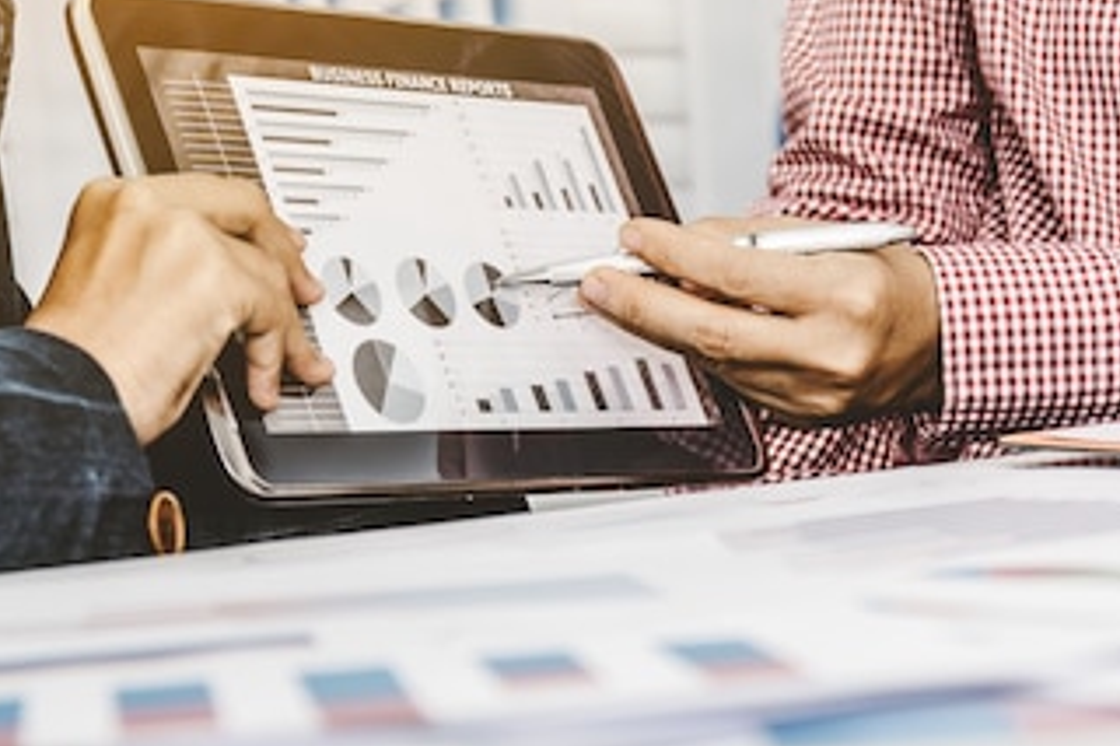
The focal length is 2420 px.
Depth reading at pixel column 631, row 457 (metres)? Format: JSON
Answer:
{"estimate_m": 0.764}
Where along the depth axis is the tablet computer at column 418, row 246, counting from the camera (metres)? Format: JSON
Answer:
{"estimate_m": 0.765}
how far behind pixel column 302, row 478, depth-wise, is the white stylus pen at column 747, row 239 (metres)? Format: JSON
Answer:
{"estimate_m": 0.120}
